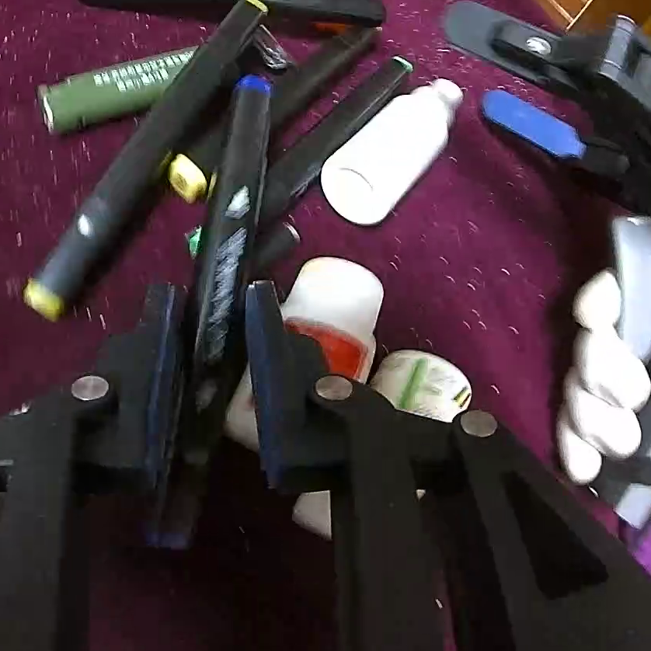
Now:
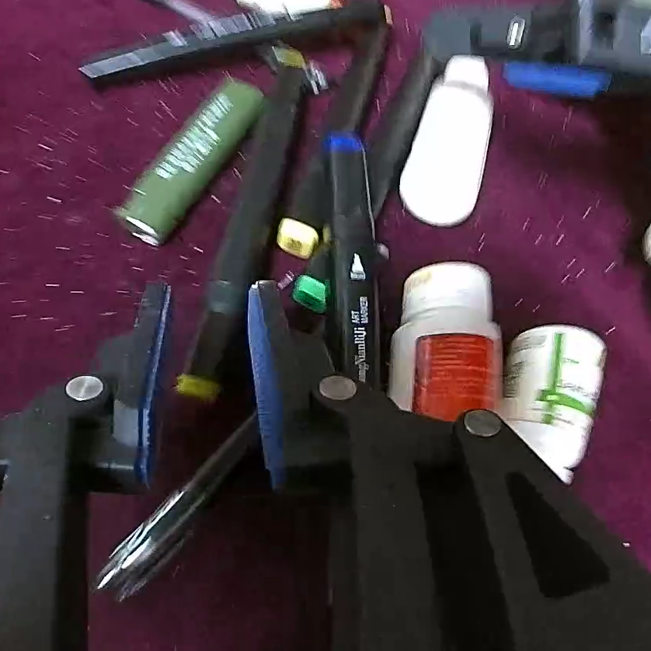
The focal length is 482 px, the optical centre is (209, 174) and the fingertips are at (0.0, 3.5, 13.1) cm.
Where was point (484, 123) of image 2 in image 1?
[436, 145]
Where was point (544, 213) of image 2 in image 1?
[464, 250]
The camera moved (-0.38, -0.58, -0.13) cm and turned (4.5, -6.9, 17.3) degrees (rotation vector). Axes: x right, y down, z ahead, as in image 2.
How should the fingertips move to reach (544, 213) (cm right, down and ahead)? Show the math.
Same point in image 1: (464, 250)
Lens distortion: too large to triangulate
Estimated depth ≈ 17.2 cm
Right of the camera ≈ 14.6 cm
Down from the camera ≈ 1.7 cm
Offset = (right, down, depth) - fingertips = (14.6, 1.7, 17.2) - (0.0, 3.5, 13.1) = (14.6, -1.8, 4.1) cm
Between the fingers? no
